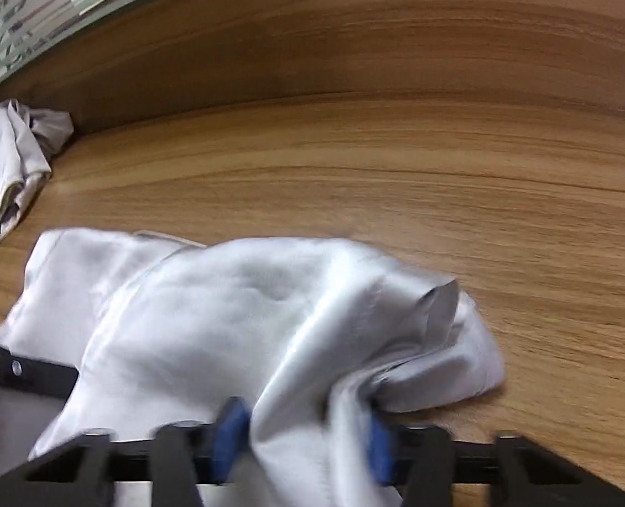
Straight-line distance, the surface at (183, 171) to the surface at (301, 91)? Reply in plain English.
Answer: The straight-line distance between the surface at (183, 171) and the surface at (301, 91) is 11.9 cm.
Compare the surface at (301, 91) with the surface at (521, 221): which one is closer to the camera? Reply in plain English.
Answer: In this photo, of the surface at (301, 91) and the surface at (521, 221), the one closer to the camera is the surface at (521, 221).
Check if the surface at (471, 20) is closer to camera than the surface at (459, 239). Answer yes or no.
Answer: No
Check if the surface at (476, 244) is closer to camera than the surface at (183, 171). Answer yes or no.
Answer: Yes
